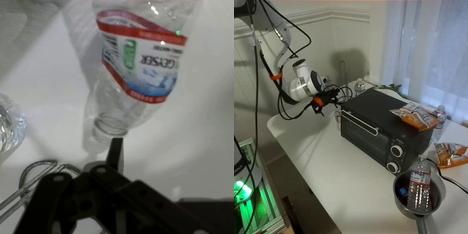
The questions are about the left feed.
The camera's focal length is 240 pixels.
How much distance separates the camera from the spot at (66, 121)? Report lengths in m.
approximately 0.251 m
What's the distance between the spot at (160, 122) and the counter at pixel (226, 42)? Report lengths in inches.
approximately 3.3 in
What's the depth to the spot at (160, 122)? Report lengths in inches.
approximately 8.2 in
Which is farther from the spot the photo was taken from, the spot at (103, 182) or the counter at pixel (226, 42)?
the counter at pixel (226, 42)
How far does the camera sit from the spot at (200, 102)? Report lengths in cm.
approximately 18.7 cm
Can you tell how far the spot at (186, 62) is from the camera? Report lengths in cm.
approximately 18.0 cm
